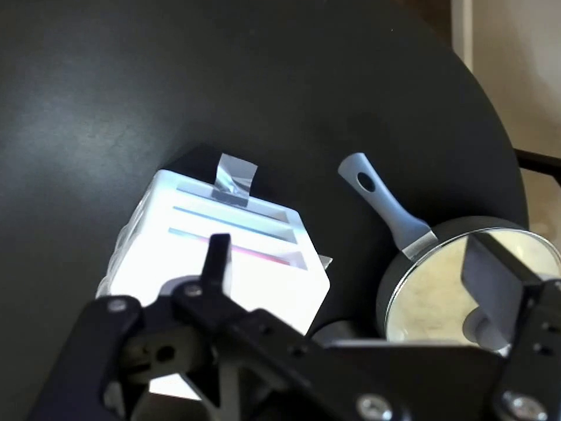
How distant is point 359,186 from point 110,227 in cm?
32.1

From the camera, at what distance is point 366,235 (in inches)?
24.17

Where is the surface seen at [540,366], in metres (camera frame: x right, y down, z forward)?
(0.048, 0.029, 0.080)

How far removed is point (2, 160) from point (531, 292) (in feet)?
1.816

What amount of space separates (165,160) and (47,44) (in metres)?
0.175

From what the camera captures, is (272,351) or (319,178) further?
(319,178)

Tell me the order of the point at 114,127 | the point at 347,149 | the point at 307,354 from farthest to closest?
the point at 347,149, the point at 114,127, the point at 307,354

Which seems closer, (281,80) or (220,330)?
(220,330)

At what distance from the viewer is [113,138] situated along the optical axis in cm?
50.8

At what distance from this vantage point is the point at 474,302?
58.0 centimetres

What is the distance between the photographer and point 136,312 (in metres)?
0.106

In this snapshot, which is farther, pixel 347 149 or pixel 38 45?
pixel 347 149

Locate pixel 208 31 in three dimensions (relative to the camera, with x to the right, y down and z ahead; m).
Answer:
(-0.080, -0.200, 0.479)

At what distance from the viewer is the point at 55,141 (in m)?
0.500

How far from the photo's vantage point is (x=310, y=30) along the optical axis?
49.3cm

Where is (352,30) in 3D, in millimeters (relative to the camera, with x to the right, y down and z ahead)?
(83, -208, 499)

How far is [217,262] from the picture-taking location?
133mm

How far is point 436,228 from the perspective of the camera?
59.6 centimetres

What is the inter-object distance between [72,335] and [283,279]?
0.327 meters

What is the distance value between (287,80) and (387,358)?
0.459 meters

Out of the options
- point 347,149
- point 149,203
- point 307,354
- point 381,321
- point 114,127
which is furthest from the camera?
point 381,321

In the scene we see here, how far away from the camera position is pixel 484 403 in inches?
3.13

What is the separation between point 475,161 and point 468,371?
21.98 inches
